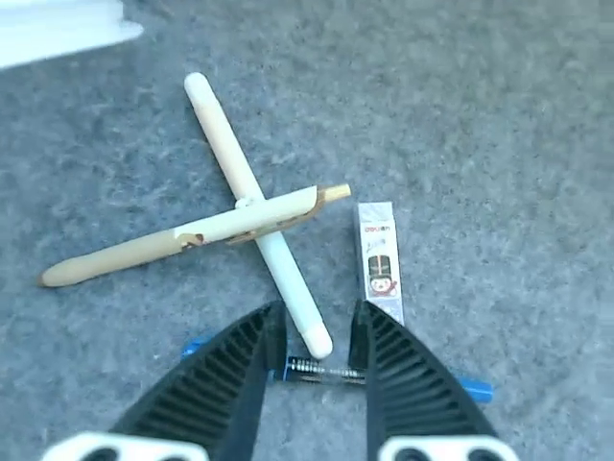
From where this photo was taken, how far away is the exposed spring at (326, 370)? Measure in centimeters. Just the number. 19.9
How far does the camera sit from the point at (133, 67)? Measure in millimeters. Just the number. 207
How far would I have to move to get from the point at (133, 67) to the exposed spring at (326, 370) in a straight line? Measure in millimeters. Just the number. 169
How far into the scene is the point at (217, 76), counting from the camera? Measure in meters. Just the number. 0.210
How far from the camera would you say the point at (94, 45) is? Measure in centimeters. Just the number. 20.7
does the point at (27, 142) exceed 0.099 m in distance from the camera yes
